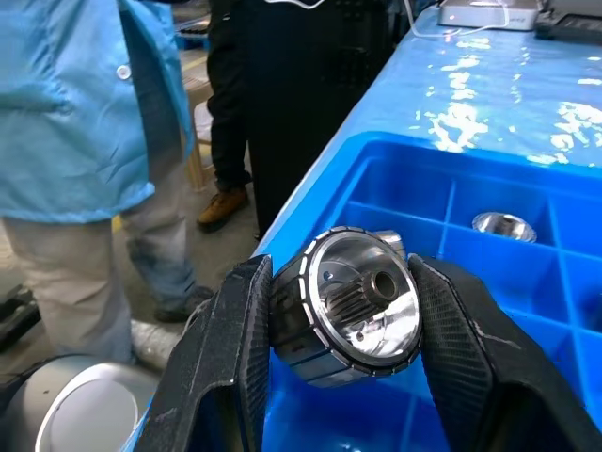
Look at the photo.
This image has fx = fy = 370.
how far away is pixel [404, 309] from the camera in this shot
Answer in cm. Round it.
9 cm.
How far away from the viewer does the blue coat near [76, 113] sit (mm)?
438 mm.
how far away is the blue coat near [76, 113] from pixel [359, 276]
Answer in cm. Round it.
47 cm.
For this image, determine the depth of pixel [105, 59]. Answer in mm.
444 mm.
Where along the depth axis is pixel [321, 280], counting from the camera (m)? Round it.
0.09 m.
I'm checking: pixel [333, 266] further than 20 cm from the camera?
No.
